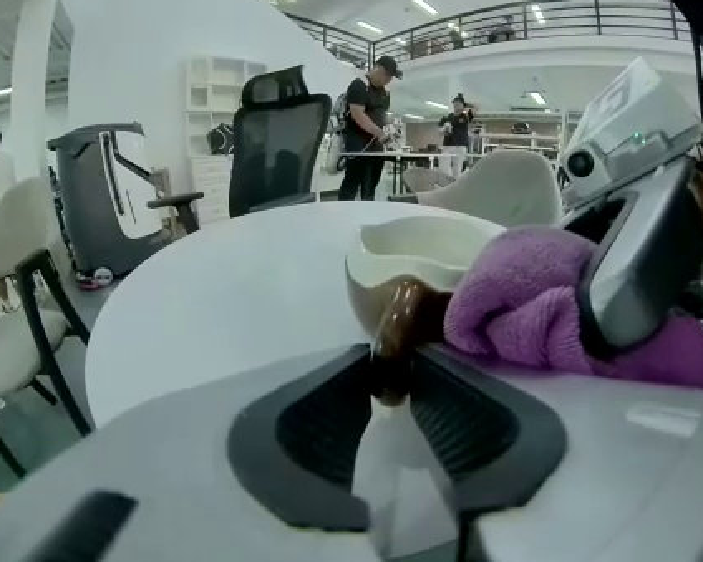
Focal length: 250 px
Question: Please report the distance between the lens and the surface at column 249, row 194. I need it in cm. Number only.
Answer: 103.4

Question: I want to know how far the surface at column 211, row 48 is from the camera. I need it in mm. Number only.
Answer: 1848

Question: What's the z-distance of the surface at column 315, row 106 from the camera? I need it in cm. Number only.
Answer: 83.9

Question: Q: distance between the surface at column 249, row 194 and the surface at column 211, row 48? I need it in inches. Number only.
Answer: 99.1

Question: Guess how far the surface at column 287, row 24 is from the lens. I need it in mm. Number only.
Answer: 2142

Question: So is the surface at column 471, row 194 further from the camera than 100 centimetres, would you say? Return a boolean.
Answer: false

